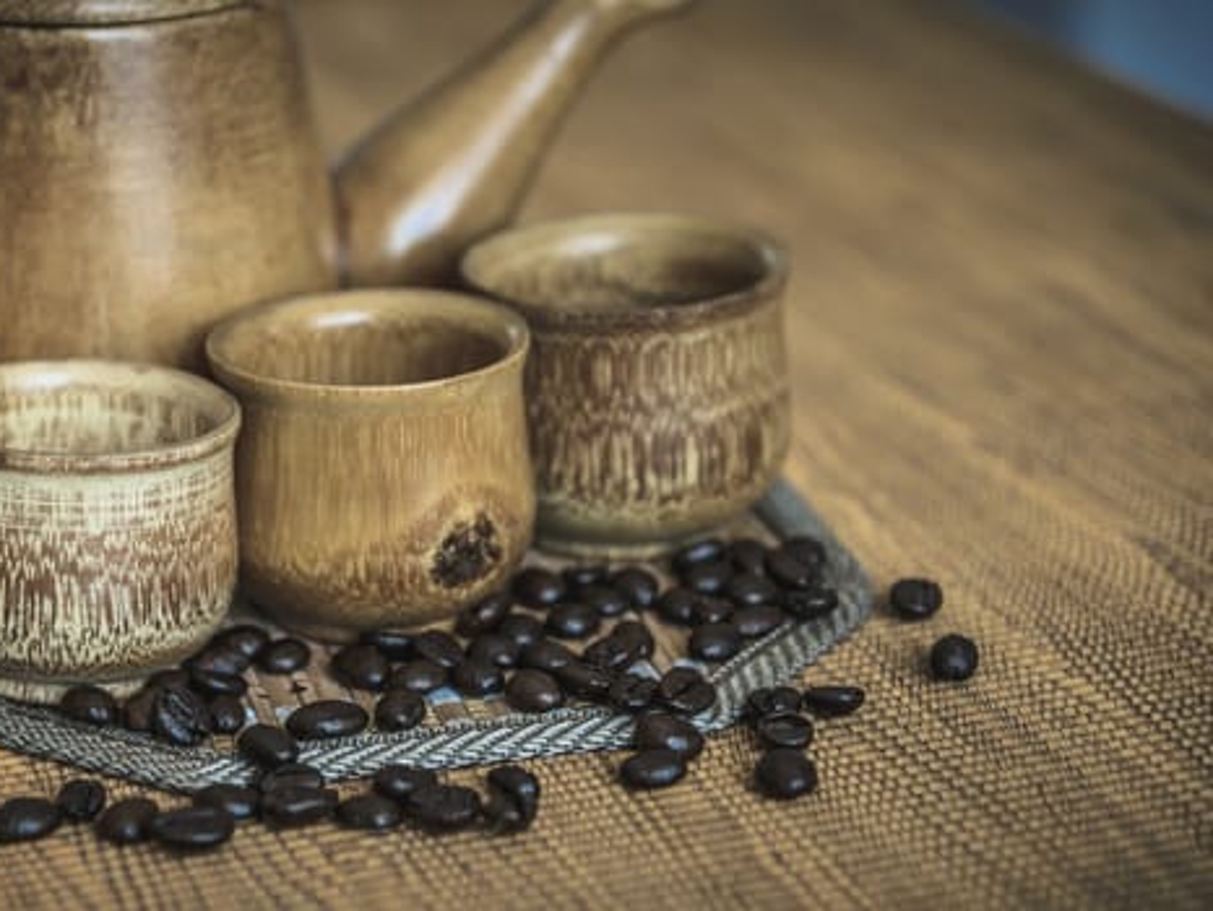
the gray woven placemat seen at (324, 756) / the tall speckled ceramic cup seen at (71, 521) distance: 50mm.
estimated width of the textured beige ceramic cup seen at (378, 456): 51mm.
